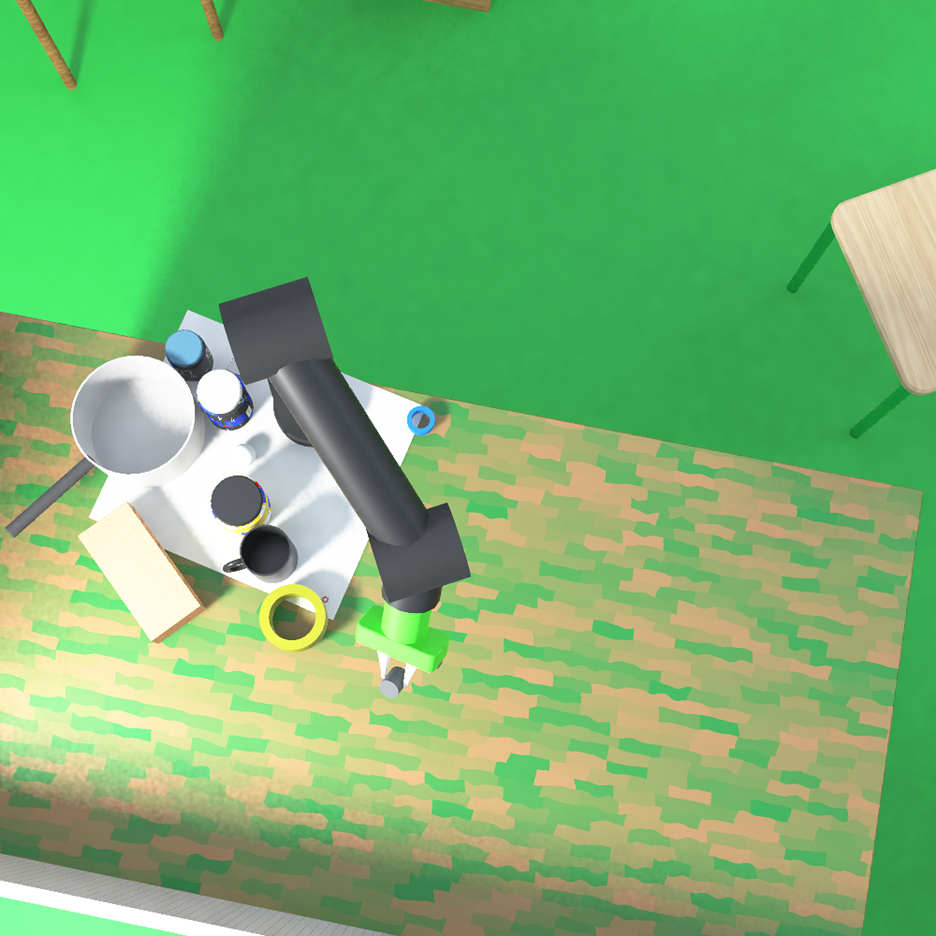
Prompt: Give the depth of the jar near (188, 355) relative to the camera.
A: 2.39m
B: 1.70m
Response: A

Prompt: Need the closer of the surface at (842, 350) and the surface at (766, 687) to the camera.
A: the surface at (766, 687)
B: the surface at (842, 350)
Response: A

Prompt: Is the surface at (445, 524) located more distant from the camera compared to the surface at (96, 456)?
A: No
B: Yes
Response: A

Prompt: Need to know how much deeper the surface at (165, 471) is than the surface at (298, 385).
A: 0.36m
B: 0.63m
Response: B

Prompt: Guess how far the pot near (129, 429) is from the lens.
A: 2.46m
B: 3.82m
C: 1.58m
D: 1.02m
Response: A

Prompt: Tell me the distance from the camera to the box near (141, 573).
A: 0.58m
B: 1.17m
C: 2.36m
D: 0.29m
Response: C

